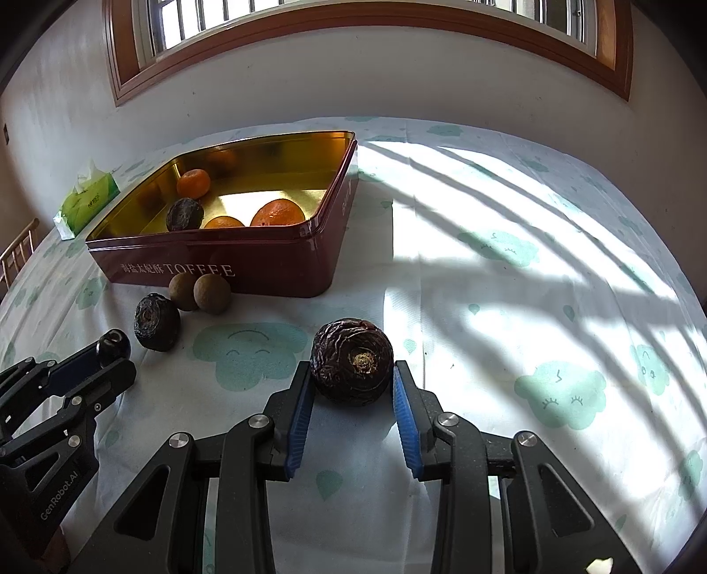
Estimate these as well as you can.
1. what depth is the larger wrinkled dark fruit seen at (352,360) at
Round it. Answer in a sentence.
As far as I can tell, the larger wrinkled dark fruit seen at (352,360) is 11 cm from the camera.
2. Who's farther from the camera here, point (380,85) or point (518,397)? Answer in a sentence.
Of point (380,85) and point (518,397), the one farther from the camera is point (380,85).
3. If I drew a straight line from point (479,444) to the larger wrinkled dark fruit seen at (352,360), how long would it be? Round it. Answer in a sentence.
The larger wrinkled dark fruit seen at (352,360) lies at a distance from point (479,444) of about 6 cm.
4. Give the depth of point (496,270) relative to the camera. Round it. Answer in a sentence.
From the viewpoint of this photo, point (496,270) is 17 cm away.
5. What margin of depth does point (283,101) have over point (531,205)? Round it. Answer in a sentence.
Depth-wise, point (283,101) exceeds point (531,205) by 29 cm.
